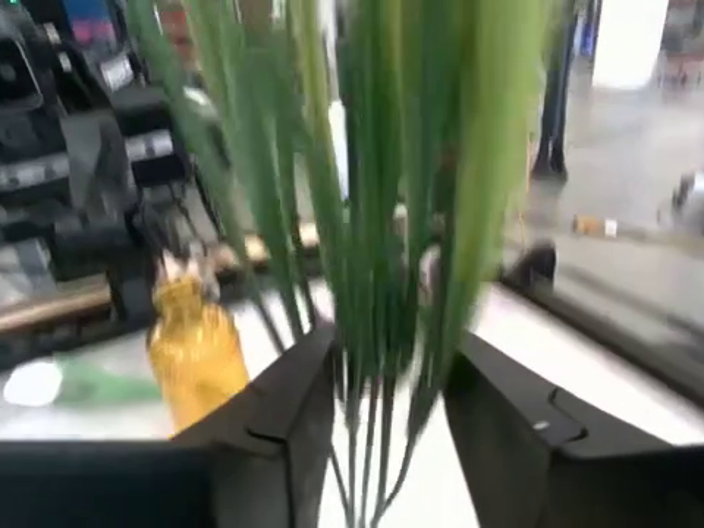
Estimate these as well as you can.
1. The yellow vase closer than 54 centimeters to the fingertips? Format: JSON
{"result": true}
